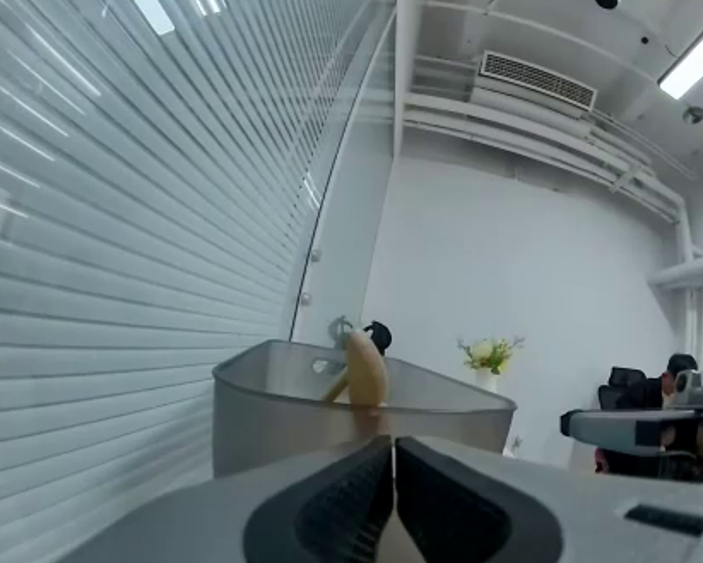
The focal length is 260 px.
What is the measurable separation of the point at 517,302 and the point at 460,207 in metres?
0.932

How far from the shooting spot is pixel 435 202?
2.098 meters

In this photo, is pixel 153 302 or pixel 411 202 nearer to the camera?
pixel 153 302

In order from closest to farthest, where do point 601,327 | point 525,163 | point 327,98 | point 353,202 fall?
point 327,98
point 353,202
point 601,327
point 525,163

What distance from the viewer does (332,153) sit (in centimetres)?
67.6

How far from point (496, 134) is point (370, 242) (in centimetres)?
145.0

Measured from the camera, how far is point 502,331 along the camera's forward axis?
1.775 metres

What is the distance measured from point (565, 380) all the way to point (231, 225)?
245.3 cm

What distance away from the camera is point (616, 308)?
1.653 m

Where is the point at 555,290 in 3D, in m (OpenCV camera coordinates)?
(1.723, 0.032, 1.793)

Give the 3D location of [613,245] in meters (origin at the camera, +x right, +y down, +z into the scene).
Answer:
(2.554, -0.450, 1.798)

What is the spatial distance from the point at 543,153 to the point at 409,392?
2.405 metres

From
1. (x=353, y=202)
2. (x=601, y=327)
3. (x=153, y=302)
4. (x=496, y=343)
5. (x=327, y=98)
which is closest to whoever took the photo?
(x=153, y=302)

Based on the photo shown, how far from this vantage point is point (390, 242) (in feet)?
6.674

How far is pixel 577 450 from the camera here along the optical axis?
4.614 ft

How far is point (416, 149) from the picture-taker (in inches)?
89.24

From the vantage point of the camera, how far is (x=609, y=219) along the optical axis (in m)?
1.864

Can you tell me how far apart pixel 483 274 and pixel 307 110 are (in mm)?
1836

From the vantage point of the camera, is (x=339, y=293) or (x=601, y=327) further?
(x=601, y=327)

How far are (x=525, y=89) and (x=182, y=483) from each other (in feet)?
8.311

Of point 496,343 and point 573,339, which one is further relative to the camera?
point 573,339

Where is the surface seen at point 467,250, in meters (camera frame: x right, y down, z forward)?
(0.935, -0.268, 1.963)

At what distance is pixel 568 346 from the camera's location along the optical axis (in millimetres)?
1659
